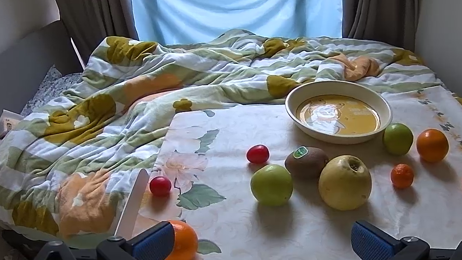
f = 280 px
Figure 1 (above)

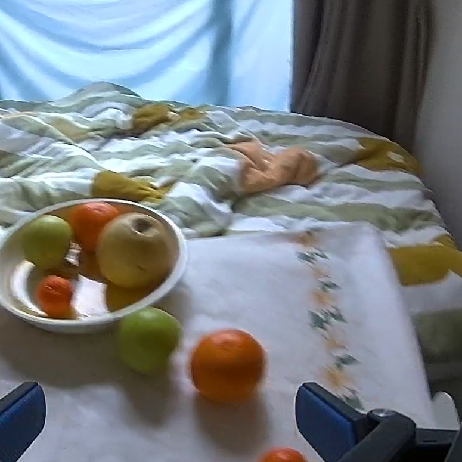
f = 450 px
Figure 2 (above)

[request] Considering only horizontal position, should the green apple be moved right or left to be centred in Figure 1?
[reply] left
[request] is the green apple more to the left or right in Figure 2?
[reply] left
